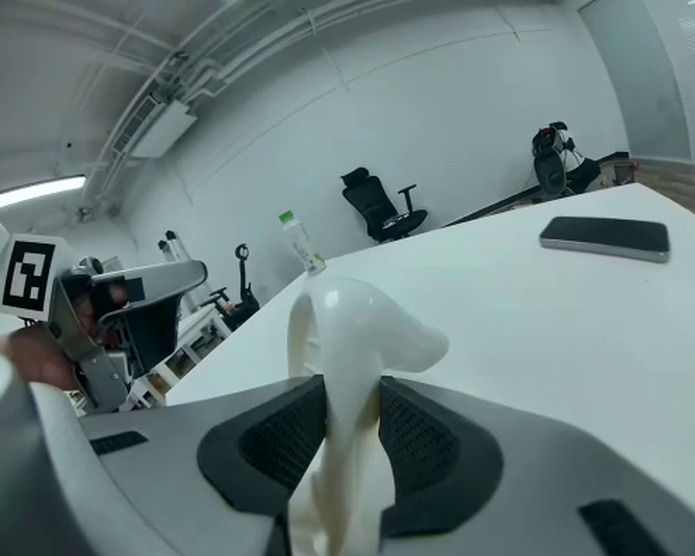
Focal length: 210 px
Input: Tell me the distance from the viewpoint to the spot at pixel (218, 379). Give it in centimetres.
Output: About 36.2 cm
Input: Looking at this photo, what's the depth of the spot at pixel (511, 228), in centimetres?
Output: About 30.4 cm
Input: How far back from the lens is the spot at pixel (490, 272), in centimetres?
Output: About 25.2 cm
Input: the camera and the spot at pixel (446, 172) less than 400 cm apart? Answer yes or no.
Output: Yes
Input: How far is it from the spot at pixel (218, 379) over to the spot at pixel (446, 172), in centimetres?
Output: About 284.7 cm
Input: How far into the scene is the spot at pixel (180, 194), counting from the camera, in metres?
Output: About 2.609 m
